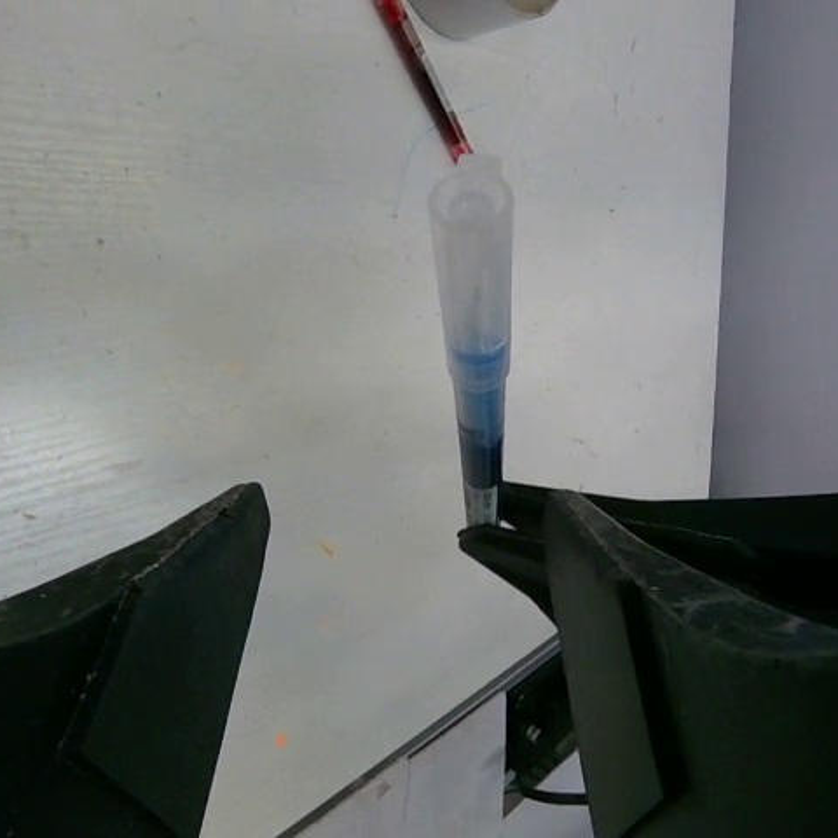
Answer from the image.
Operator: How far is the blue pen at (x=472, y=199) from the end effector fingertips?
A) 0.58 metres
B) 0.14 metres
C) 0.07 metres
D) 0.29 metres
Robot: C
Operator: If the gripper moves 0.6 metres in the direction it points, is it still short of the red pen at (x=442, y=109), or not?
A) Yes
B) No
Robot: B
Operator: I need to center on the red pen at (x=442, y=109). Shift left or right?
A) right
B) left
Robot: A
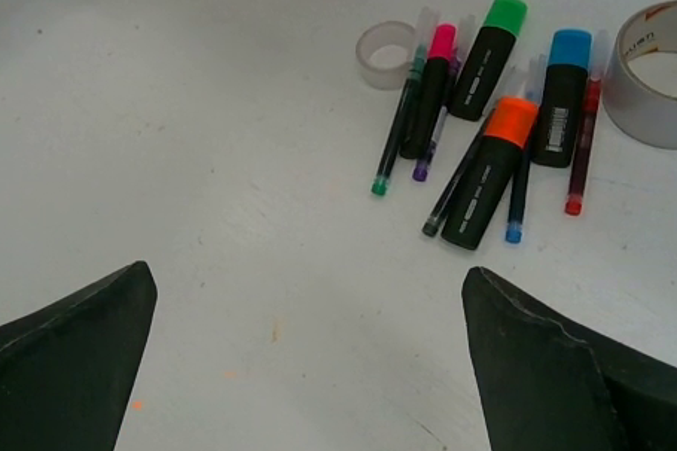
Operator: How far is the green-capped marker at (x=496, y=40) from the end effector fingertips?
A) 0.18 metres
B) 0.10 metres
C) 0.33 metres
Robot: C
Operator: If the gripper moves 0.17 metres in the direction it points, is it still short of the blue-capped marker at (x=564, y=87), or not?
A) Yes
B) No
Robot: A
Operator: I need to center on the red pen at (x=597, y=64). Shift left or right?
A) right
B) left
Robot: A
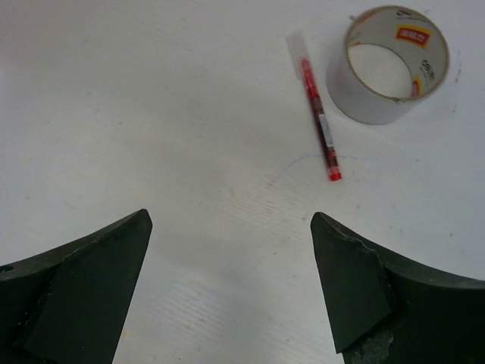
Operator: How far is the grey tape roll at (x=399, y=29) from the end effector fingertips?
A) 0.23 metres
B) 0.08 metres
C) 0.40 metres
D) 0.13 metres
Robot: A
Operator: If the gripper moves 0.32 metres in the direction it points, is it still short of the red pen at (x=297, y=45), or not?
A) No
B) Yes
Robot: A
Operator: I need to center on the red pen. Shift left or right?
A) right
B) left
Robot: A
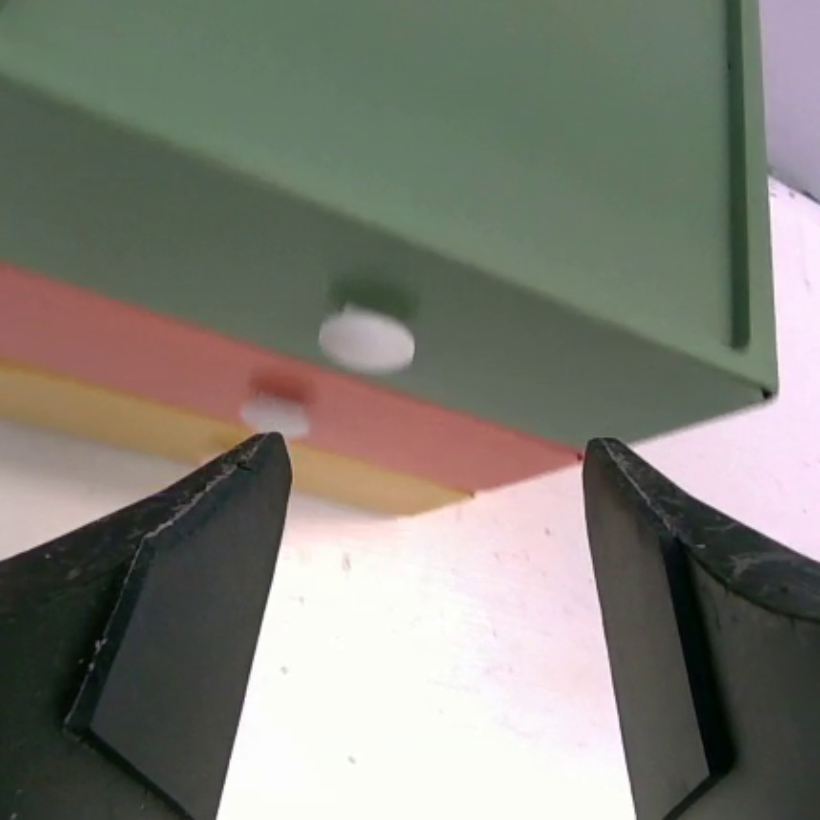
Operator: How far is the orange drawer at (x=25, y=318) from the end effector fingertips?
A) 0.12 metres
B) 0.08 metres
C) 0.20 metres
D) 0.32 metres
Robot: A
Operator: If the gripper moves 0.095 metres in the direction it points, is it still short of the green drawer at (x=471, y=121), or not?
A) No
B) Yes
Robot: A
